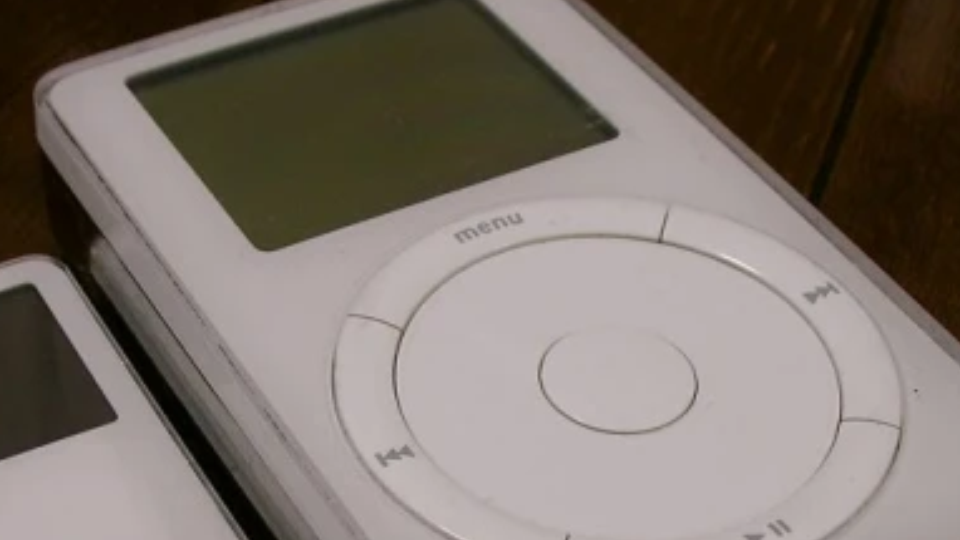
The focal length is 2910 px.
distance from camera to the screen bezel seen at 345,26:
36.2 cm
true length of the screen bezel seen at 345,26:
5.3 cm
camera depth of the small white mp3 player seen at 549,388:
30.6 cm
